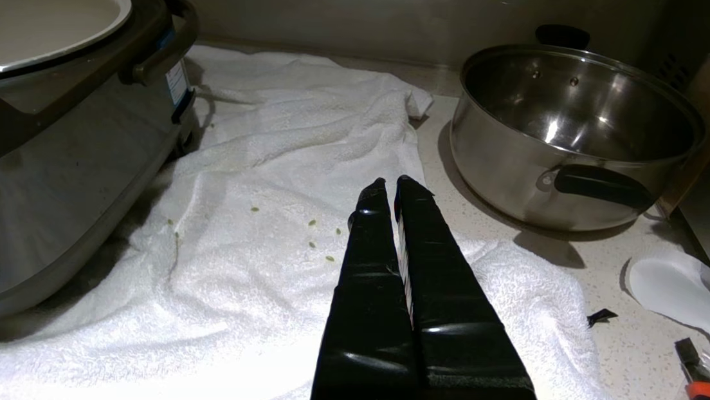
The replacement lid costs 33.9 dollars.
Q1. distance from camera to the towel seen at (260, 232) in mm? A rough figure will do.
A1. 406mm.

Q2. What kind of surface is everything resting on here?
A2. A speckled, light-coloured countertop

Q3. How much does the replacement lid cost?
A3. The replacement lid costs 33.9 dollars.

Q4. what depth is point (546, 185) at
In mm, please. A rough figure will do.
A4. 395mm.

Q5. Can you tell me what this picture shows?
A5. A black-wrapped gripper reaches over a white towel scattered with small green bits, with a metal pot to the right and a large appliance-like container to the left.

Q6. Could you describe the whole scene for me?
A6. A rumpled white towel is spread over a speckled counter, with a few small green pieces lying on it. A shiny metal pot with black handles stands on the right, and a bulky silver and dark container with a handle is on the left. Two gripper fingers wrapped in black tape point into the scene from the bottom.

